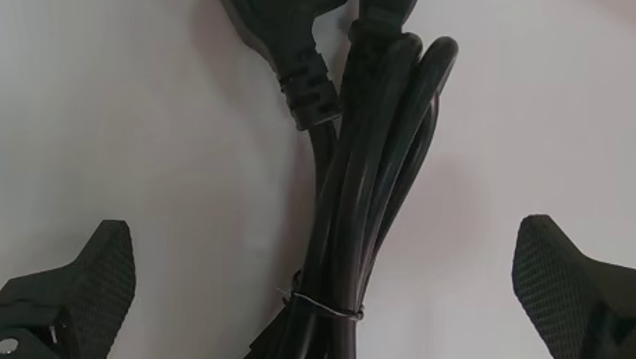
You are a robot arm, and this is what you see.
The surface at <400, 96> is how far from the camera?
a) 4 centimetres b) 8 centimetres c) 15 centimetres
c
The surface at <189, 36> is how far from the camera?
a) 7 centimetres b) 15 centimetres
b
The surface at <432, 334> is how far from the camera?
a) 19 centimetres b) 57 centimetres c) 33 centimetres
a
